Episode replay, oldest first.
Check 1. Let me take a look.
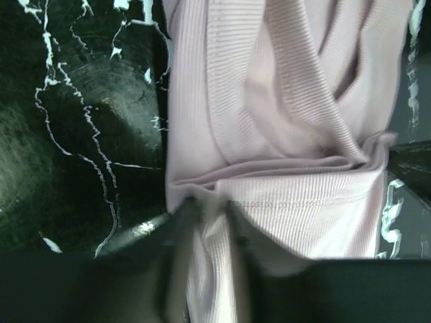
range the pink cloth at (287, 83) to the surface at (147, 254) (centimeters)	11.9
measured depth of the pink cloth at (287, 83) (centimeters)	16.2
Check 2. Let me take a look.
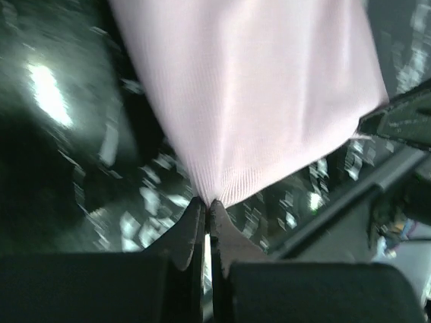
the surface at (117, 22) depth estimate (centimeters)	12.9
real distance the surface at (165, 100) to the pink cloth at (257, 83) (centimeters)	6.0
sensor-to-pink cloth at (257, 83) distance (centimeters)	17.2
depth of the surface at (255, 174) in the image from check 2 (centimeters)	16.2
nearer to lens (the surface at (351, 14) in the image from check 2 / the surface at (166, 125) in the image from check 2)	surface at (166, 125) in the image from check 2
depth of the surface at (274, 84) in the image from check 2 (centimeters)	17.8
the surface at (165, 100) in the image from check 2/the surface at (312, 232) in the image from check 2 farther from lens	surface at (312, 232) in the image from check 2
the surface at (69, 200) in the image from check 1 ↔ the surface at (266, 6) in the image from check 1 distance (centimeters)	12.9
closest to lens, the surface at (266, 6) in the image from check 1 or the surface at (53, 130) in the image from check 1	surface at (53, 130) in the image from check 1
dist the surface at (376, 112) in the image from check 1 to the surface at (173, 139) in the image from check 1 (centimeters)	15.7
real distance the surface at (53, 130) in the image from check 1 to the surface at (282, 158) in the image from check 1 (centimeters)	11.3
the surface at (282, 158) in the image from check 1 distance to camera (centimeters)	16.5
